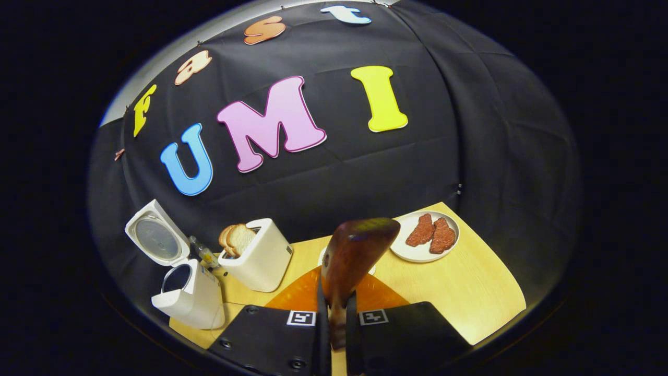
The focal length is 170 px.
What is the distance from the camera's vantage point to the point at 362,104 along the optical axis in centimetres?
51.8

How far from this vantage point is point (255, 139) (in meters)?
0.527

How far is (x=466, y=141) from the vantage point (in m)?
0.558

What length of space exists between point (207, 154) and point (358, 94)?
63.1 cm

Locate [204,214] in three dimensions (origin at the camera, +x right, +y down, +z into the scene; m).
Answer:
(-0.610, 0.125, 0.611)

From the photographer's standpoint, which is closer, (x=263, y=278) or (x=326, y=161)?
(x=263, y=278)

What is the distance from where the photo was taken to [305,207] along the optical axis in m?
0.651

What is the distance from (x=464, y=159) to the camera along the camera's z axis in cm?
61.0

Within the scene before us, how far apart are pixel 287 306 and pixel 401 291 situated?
0.326 meters

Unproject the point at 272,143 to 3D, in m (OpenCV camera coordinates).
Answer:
(-0.220, -0.189, 0.542)

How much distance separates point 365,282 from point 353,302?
0.027 metres

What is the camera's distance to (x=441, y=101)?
1.720 ft

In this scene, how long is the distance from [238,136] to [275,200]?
0.314 m

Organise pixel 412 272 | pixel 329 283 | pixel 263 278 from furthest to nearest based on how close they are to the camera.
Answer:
1. pixel 263 278
2. pixel 412 272
3. pixel 329 283

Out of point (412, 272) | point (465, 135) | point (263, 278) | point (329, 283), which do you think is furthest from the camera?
point (465, 135)

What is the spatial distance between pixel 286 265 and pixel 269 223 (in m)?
0.161

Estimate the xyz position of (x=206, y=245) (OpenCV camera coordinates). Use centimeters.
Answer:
(-68.8, 33.0, 66.3)

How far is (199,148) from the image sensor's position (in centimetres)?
49.8

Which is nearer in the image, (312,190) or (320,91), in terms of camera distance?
(320,91)

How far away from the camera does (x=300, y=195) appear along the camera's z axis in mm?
629

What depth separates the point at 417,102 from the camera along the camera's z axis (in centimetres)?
52.4

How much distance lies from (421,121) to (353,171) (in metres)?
0.369

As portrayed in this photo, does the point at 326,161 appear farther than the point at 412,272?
Yes
